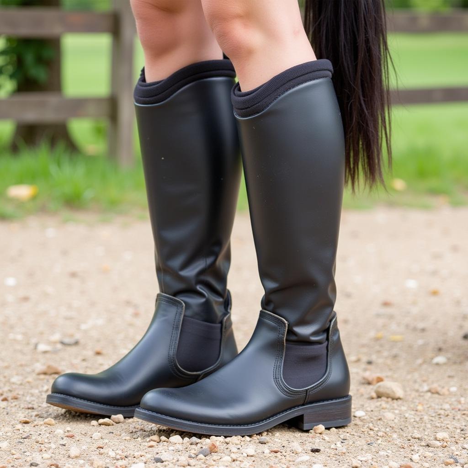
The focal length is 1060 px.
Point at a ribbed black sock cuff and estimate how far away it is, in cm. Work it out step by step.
Position in the image: (180, 80)
Edge pixels: (133, 96), (231, 63)
Size in the image = √((231 - 133)² + (96 - 63)²) = 103 px
Actual size ≈ 13.5 cm
Distance = focal length × actual size / size in the image = 1060 × 13.5 / 103 = 138.9 cm
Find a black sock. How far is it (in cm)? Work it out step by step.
Position in the image: (277, 87)
Edge pixels: (234, 106), (331, 62)
Size in the image = √((331 - 234)² + (106 - 62)²) = 107 px
Actual size ≈ 12.6 cm
Distance = focal length × actual size / size in the image = 1060 × 12.6 / 107 = 124.8 cm
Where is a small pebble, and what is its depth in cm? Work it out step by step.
Position in the image: (389, 390)
Edge pixels: (374, 388), (404, 392)
Size in the image = √((404 - 374)² + (392 - 388)²) = 30 px
Actual size ≈ 4.1 cm
Distance = focal length × actual size / size in the image = 1060 × 4.1 / 30 = 144.9 cm
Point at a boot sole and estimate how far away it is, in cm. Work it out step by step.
Position in the image: (292, 415)
Edge pixels: (136, 417), (350, 413)
Size in the image = √((350 - 136)² + (417 - 413)²) = 214 px
Actual size ≈ 26.6 cm
Distance = focal length × actual size / size in the image = 1060 × 26.6 / 214 = 131.8 cm
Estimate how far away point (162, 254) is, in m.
1.423
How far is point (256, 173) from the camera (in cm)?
129.0
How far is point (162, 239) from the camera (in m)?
1.417
